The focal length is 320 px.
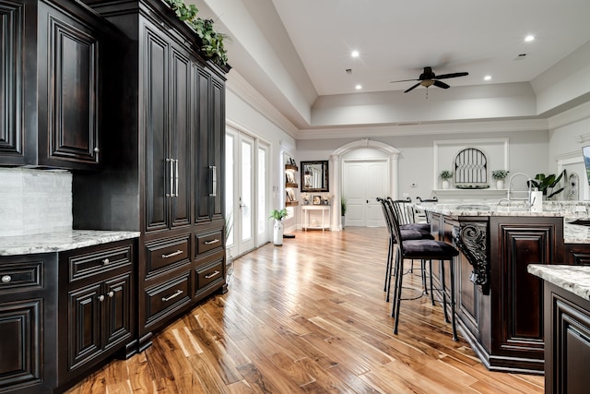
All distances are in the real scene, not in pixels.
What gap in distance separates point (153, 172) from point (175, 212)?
0.42 m

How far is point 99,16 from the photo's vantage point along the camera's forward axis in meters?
2.15

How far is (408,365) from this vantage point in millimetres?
2064

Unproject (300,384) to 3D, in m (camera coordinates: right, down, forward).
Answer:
(0.03, 1.09, 1.87)

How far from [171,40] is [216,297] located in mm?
2474

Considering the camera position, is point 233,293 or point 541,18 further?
point 541,18

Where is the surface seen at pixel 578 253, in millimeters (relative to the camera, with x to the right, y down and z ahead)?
(1732, 344, 1959)

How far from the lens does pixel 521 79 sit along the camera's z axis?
25.3ft

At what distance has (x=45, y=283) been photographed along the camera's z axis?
1672mm

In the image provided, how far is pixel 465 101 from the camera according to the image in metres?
8.45

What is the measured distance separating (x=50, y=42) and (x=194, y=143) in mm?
1259

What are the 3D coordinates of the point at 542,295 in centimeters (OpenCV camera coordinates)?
(155, 62, 201)

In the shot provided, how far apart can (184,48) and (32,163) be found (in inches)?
60.7

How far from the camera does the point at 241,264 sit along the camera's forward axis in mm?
5000

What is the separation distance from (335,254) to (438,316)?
120 inches

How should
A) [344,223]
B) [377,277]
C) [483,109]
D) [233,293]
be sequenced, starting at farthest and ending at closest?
[344,223], [483,109], [377,277], [233,293]

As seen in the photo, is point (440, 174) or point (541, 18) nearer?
point (541, 18)

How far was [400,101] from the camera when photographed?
28.4ft

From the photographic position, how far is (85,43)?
2.11m

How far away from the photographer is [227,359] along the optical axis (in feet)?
7.04

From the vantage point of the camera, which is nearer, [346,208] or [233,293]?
[233,293]

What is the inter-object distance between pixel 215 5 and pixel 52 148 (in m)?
2.27

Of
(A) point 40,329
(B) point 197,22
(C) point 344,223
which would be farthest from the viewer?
(C) point 344,223
